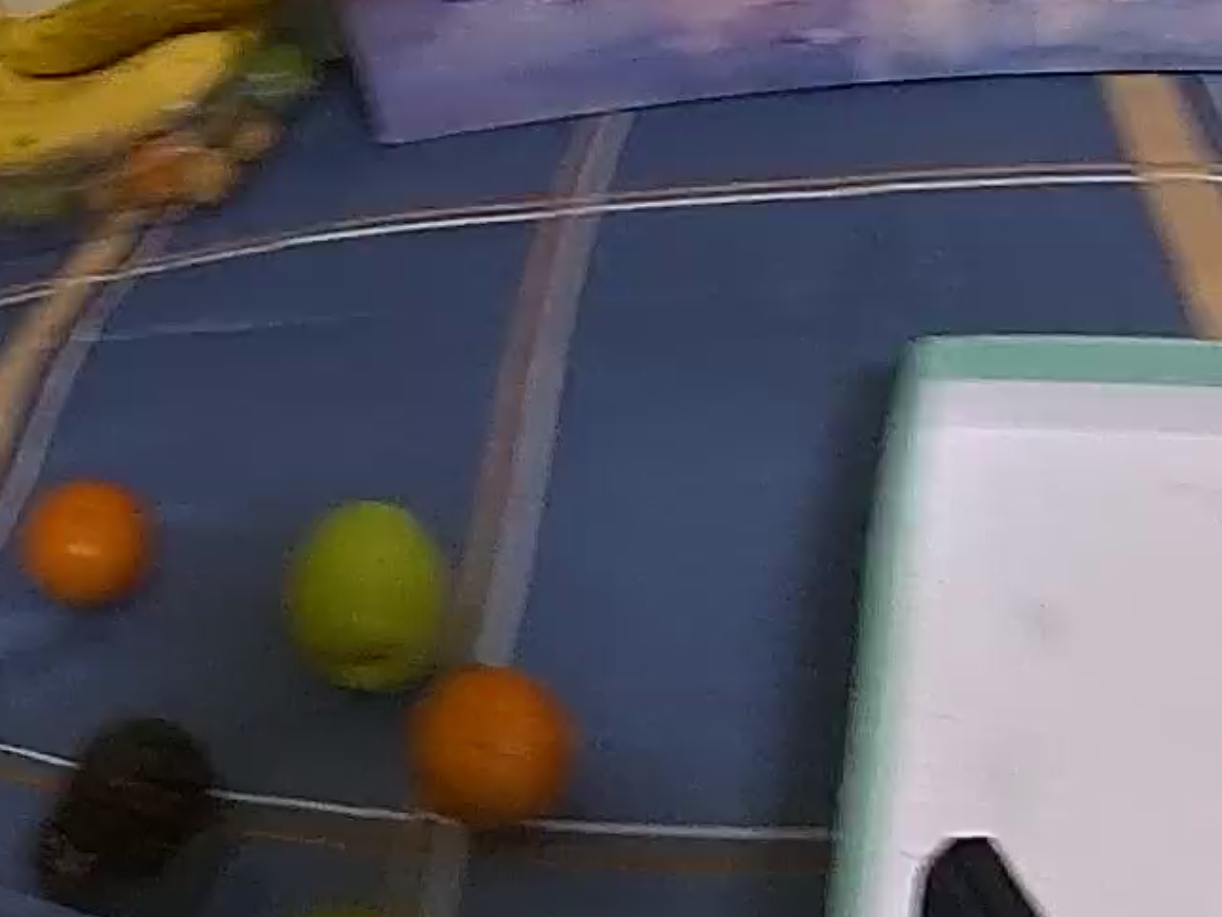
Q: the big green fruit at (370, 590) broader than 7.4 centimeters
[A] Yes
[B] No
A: [B] No
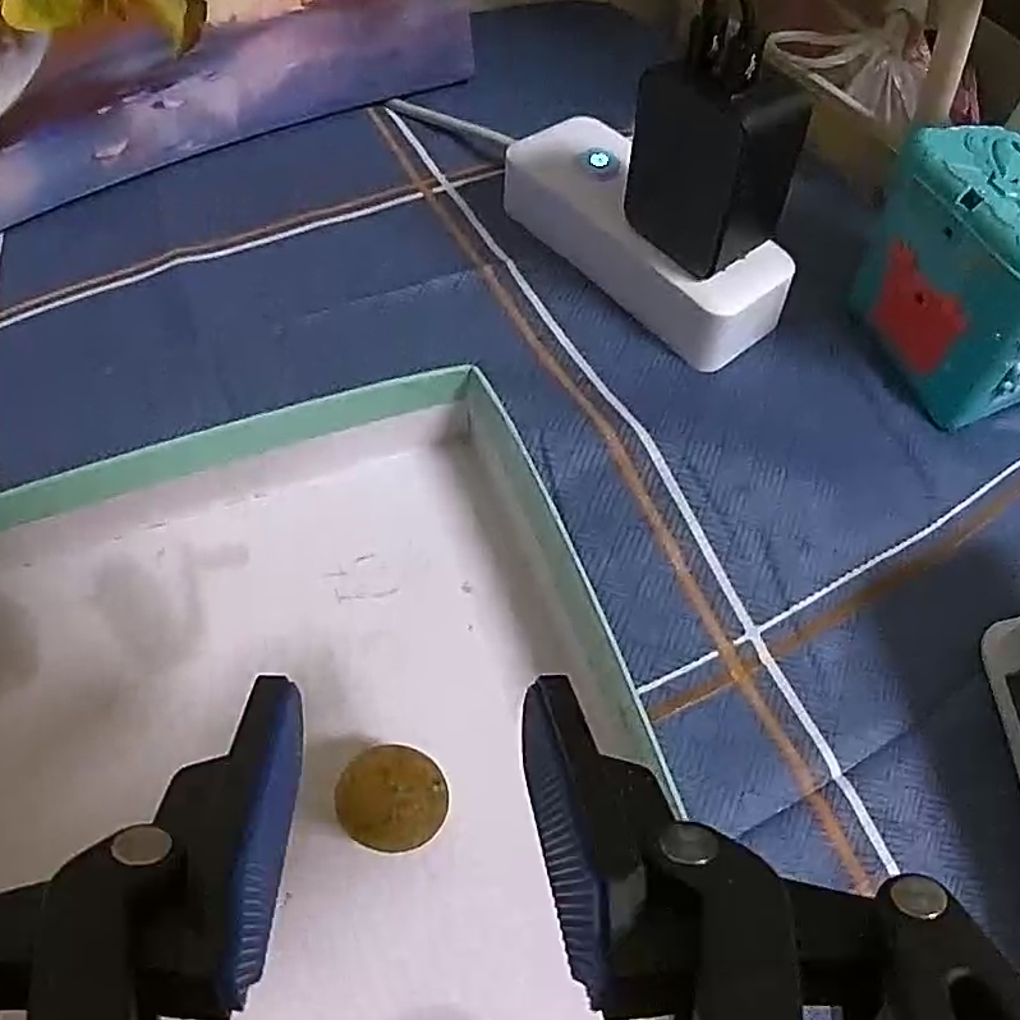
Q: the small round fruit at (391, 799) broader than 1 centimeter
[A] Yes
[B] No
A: [A] Yes
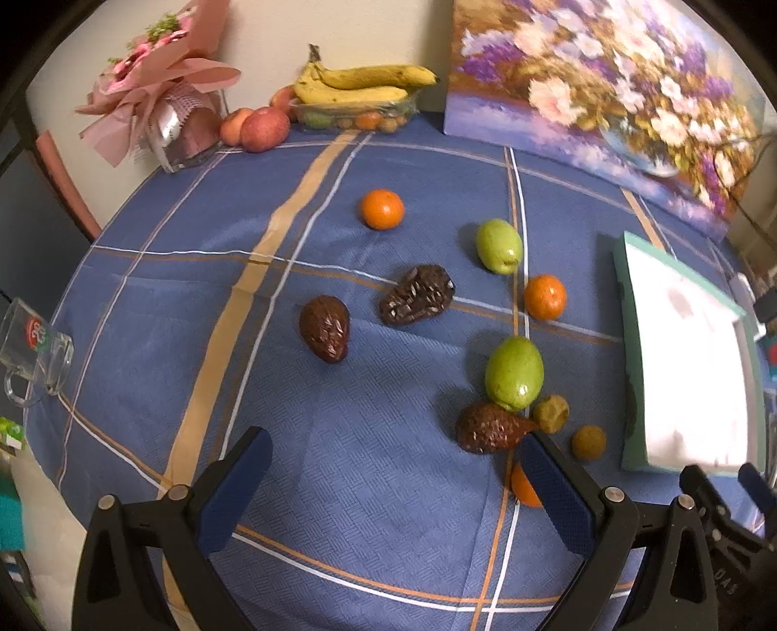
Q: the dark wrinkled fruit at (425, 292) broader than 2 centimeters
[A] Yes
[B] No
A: [A] Yes
